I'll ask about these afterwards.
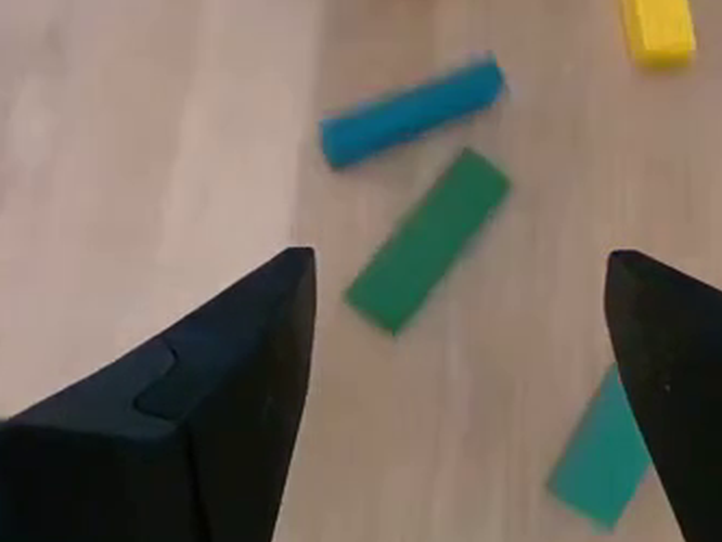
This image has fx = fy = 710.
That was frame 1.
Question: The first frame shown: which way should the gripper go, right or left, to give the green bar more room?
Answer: left

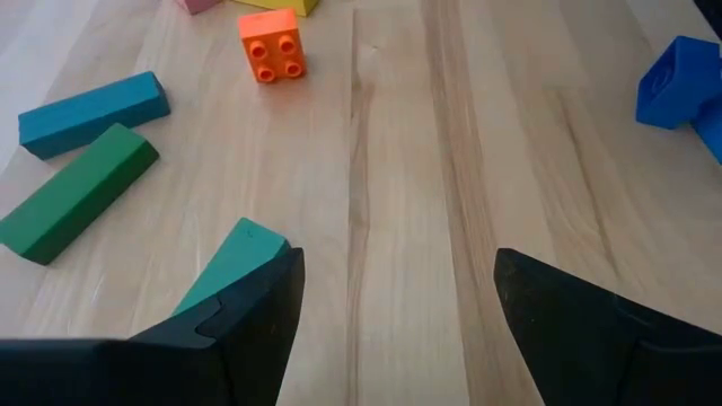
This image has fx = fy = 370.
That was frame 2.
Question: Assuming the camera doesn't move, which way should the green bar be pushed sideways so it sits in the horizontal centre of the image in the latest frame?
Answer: right

